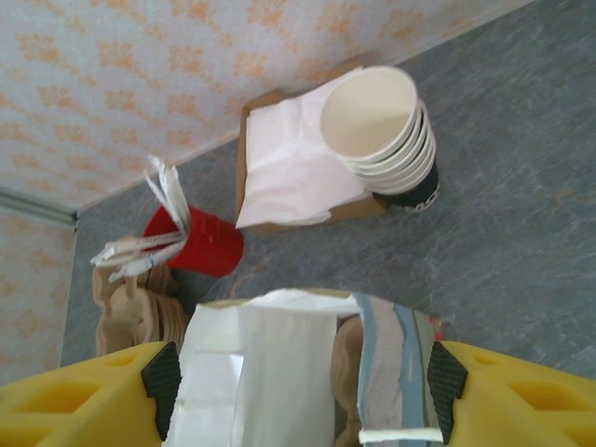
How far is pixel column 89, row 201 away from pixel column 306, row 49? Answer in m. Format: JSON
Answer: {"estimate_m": 0.643}
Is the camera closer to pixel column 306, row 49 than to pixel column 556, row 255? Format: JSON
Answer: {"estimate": false}
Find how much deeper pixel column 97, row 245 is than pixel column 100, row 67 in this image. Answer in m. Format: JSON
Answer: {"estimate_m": 0.261}
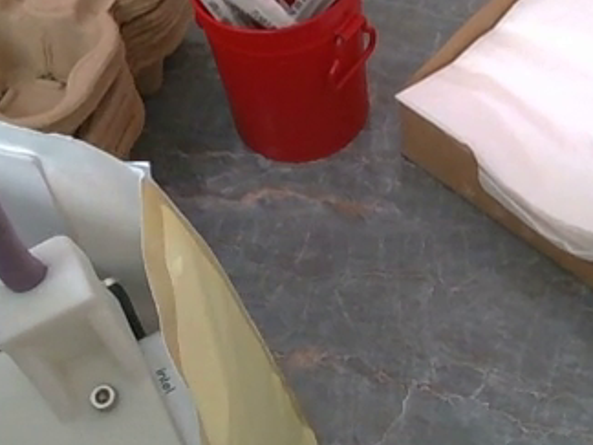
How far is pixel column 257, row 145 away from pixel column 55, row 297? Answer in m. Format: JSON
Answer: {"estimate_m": 0.337}
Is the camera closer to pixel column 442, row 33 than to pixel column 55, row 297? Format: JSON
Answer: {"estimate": false}
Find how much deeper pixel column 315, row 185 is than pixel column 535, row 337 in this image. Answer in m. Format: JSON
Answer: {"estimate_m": 0.071}
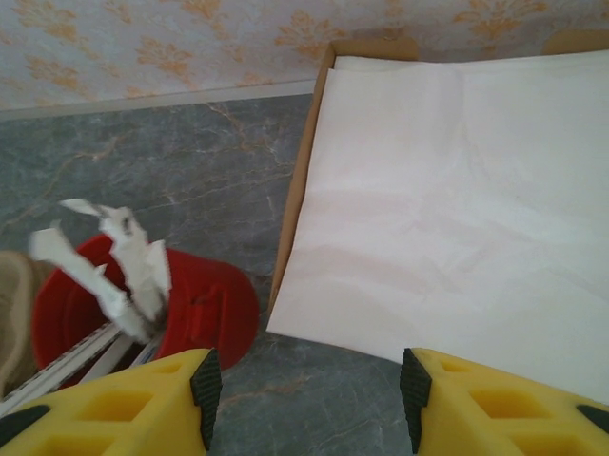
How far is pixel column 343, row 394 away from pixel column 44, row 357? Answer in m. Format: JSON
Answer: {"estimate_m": 0.192}
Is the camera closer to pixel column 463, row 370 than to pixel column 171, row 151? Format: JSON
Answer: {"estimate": true}
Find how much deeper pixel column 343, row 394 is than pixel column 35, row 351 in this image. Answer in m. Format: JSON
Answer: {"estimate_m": 0.055}
